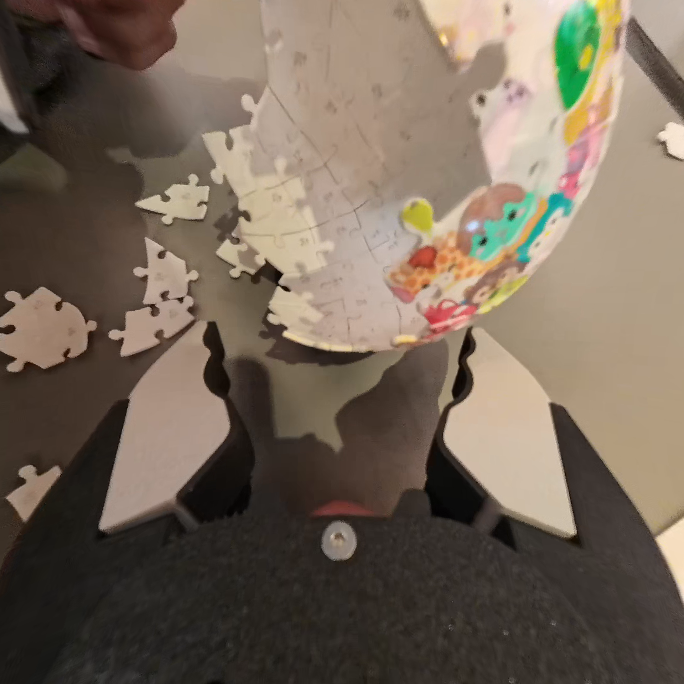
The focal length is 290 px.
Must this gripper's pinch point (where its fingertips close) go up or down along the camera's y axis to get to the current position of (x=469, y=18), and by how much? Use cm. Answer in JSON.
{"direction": "up", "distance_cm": 4.1}

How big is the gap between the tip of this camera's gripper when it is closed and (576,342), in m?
0.129

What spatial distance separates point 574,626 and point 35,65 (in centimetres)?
36.5

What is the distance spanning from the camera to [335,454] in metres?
0.142

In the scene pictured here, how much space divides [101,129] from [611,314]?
0.339 meters

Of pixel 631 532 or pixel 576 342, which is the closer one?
pixel 631 532

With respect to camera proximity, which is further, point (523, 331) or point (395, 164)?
point (523, 331)

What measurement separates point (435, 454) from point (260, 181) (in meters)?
0.107

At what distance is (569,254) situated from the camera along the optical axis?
6.67 inches

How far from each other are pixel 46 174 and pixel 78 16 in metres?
0.092

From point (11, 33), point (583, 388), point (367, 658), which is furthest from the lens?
point (583, 388)

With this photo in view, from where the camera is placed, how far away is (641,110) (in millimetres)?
197

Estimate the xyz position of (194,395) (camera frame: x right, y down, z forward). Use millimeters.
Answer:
(-42, 15, 82)

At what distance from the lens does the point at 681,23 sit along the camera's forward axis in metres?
0.218

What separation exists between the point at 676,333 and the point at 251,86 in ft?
1.007

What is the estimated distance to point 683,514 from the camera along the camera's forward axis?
134mm

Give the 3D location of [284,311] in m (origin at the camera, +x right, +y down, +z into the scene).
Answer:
(-0.022, -0.012, 0.111)

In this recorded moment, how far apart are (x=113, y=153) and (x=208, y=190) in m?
0.074

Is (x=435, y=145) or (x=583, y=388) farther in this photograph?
(x=583, y=388)

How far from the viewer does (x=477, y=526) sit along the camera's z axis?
64 millimetres

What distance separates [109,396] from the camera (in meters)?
0.148

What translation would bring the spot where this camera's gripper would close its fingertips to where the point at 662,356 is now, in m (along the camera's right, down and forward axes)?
(0.172, 0.018, 0.010)

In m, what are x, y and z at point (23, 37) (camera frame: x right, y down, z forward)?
(-0.210, -0.200, 0.189)

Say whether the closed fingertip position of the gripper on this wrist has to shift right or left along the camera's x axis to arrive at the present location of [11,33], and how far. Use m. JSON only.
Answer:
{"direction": "left", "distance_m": 0.070}

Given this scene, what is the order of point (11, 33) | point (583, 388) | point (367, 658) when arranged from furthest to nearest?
point (583, 388)
point (11, 33)
point (367, 658)

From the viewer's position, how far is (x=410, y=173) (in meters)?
0.061

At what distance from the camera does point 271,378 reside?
0.151m
